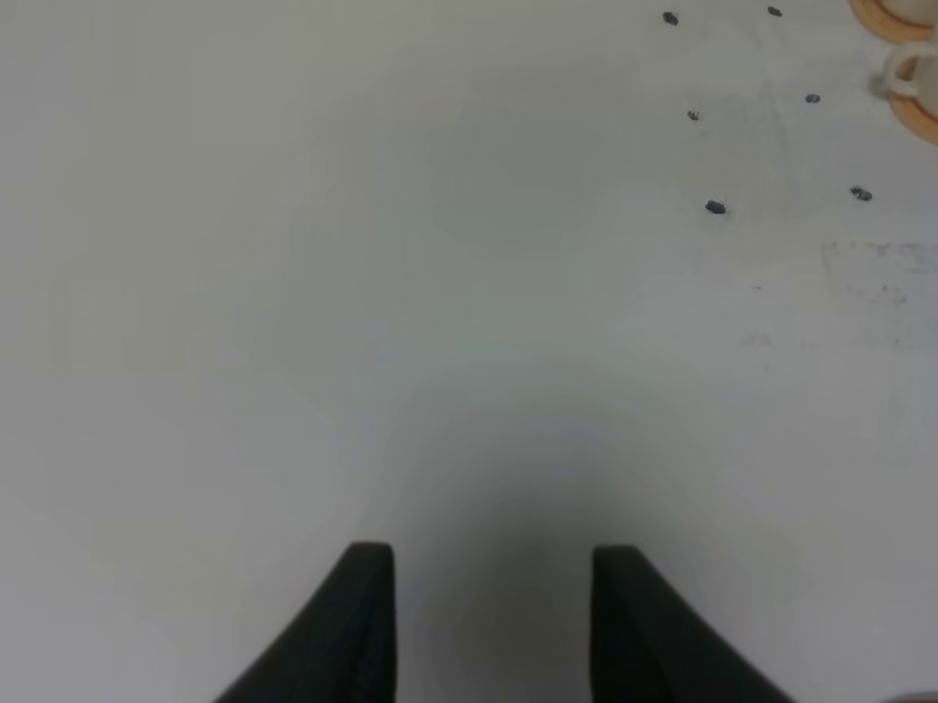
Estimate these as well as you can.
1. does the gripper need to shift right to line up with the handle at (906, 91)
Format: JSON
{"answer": true}
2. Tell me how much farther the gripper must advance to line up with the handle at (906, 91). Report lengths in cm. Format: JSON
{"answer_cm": 36.1}
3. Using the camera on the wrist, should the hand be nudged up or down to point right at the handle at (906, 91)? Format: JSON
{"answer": "up"}
